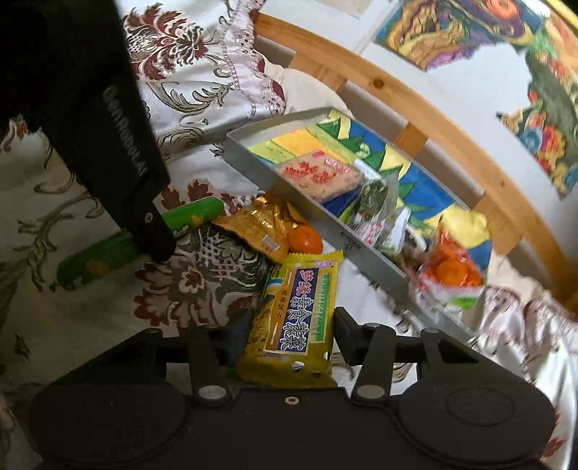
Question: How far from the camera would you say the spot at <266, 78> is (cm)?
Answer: The spot at <266, 78> sits about 36.6cm away.

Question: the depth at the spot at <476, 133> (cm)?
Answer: Its depth is about 40.6cm.

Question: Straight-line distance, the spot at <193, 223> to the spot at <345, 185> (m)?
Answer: The distance is about 0.188m.

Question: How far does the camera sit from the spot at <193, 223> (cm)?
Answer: Around 17.7cm.

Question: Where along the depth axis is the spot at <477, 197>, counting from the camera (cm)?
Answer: Estimated at 40.2cm.

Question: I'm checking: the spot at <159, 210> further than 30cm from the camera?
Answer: nope

